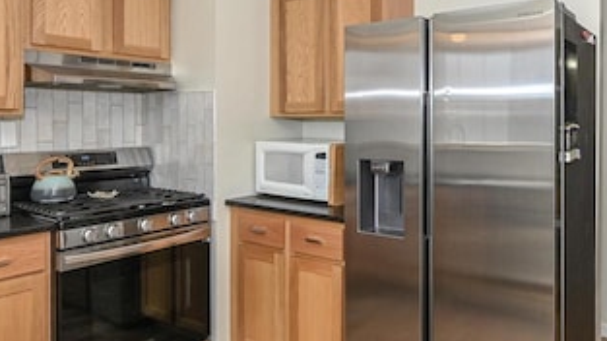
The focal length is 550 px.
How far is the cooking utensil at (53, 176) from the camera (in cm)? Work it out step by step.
Opposite edges: (53, 155), (53, 204)
Physical size ≈ 25.1 cm
Size in pixels = 204 - 155 = 49 px
Depth = focal length × physical size / size in pixels = 550 × 25.1 / 49 = 281.7 cm
